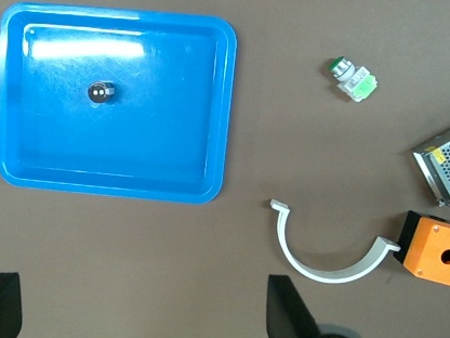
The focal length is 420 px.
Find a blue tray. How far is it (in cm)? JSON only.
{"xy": [150, 141], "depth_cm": 62.8}
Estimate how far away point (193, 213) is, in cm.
64.1
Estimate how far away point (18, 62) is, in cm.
61.5
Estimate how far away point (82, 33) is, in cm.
61.0
